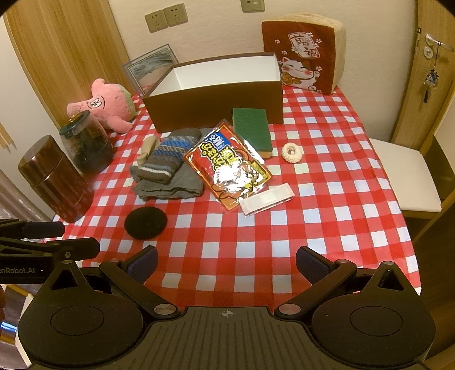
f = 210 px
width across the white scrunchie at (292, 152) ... 5 cm
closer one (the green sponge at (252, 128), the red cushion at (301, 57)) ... The green sponge
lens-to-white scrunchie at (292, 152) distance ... 43 cm
